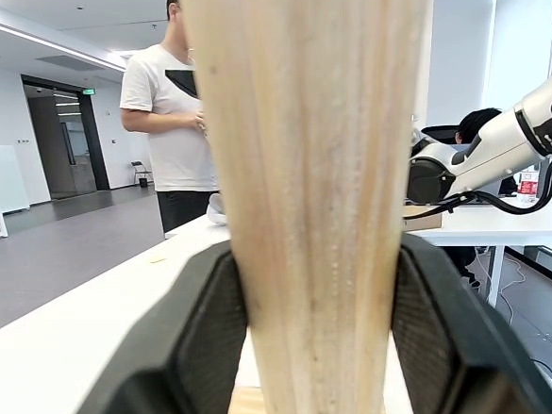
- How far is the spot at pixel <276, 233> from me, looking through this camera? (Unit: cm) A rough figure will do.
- I'd say 7 cm.
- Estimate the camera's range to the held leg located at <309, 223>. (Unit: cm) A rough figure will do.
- It's roughly 6 cm from the lens.
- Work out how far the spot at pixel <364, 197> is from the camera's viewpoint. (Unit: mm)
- Maybe 63 mm.
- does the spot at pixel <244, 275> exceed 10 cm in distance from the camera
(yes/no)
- no
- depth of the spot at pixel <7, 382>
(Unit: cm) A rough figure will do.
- Estimated at 34 cm.
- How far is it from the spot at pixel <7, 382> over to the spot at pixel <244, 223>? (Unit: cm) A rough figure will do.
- About 45 cm.
